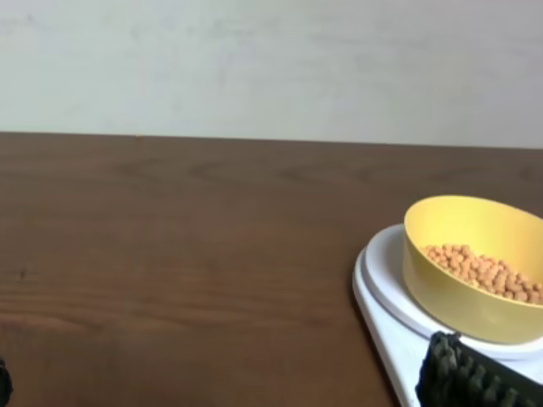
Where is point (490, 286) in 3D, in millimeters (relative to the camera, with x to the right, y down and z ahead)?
(156, 60, 337)

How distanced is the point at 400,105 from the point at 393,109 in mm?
11

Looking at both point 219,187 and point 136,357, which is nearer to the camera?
point 136,357

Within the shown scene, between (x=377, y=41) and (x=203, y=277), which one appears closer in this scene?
(x=203, y=277)

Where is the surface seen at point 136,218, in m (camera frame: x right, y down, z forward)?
(-0.133, 0.015, 0.423)

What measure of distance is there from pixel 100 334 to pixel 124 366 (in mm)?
34

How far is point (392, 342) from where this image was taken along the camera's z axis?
0.303 metres

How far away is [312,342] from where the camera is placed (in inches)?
12.68

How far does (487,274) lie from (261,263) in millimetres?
174

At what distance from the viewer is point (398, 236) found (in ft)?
1.272

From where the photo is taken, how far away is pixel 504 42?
636mm

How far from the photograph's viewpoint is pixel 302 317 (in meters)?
0.341

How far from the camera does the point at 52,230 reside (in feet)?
1.272

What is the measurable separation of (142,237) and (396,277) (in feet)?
0.722

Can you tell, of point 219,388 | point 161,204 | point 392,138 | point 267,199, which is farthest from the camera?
point 392,138

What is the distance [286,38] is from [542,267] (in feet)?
1.265

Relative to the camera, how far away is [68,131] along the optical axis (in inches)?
22.38

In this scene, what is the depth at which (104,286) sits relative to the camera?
0.335m

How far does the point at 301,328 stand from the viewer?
1.086 ft

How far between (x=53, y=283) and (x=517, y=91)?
666mm

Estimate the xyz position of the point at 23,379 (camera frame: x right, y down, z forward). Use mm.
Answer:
(-154, 110, 255)

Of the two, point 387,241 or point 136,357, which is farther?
point 387,241

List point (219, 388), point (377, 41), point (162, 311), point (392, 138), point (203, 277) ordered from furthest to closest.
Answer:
point (392, 138) → point (377, 41) → point (203, 277) → point (162, 311) → point (219, 388)
